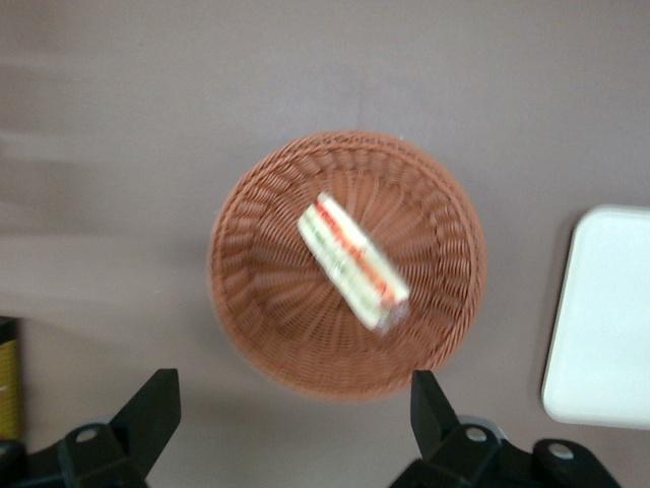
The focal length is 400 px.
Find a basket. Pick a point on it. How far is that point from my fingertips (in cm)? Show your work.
Where the fingertips would meet: at (298, 375), depth ≈ 16.3 cm
Basket: at (264, 306), depth ≈ 47.0 cm
Ahead = object depth − fingertip depth = 47.0 − 16.3 = 30.7 cm
Right of the fingertips ≈ -6.3 cm
Down from the fingertips ≈ 1.6 cm
Distance = √(ahead² + right² + down²) = √(30.7² + (-6.3)² + 1.6²) = 31.4 cm
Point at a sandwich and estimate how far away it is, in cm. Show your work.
Position in the image: (352, 262)
Opposite edges: (331, 280), (375, 245)
Span in pixels = √((375 − 331)² + (280 − 245)²) = 56 px
Real span ≈ 5.3 cm
Depth = focal length × real span / span in pixels = 400 × 5.3 / 56 = 37.9 cm
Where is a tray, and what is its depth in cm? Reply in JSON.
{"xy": [605, 314], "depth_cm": 47.7}
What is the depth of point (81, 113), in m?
0.443
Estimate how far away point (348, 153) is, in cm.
40.5
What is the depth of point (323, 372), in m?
0.458
